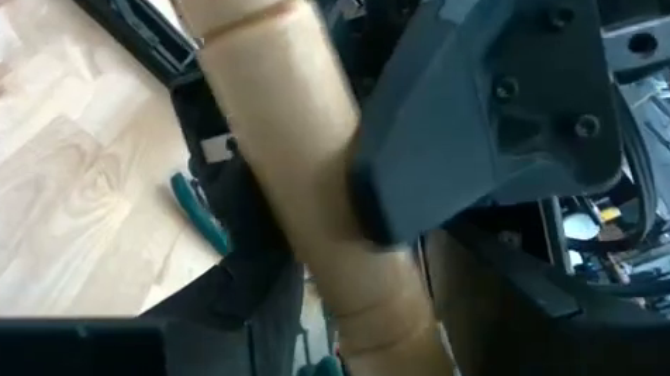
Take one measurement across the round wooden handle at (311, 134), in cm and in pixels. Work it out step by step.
True size ~ 1.7 cm
Edges: (249, 162), (356, 115)
Apparent size = sqrt((356 - 249)**2 + (162 - 115)**2) = 117 px
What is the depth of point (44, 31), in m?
0.409
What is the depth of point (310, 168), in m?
0.061
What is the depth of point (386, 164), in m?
0.061
